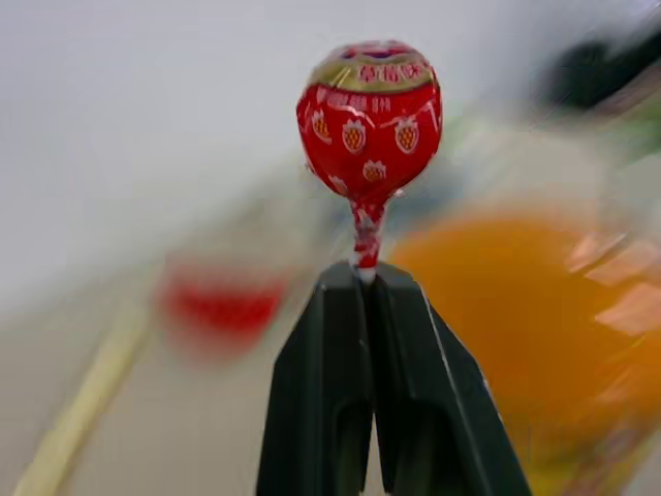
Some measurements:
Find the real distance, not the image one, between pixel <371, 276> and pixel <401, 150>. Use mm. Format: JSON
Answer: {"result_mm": 26}
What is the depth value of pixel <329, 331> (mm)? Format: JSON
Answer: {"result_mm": 67}
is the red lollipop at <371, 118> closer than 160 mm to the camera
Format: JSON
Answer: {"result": true}
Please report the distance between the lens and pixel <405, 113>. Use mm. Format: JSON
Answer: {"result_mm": 76}
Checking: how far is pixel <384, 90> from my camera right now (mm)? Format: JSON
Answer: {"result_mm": 76}
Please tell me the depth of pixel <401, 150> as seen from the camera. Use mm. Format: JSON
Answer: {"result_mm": 78}
